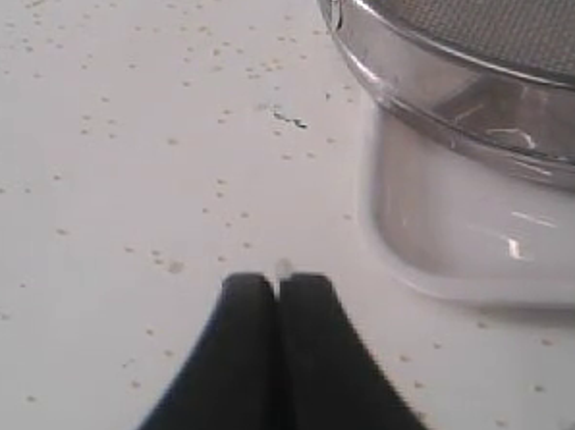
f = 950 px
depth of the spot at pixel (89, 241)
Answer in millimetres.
304 mm
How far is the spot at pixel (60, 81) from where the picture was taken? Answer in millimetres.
355 mm
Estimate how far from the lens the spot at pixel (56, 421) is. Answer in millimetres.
267 mm
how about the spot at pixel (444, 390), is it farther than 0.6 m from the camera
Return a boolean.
False
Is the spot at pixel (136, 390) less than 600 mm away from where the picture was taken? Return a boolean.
True
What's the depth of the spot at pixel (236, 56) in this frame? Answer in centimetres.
35.1 cm
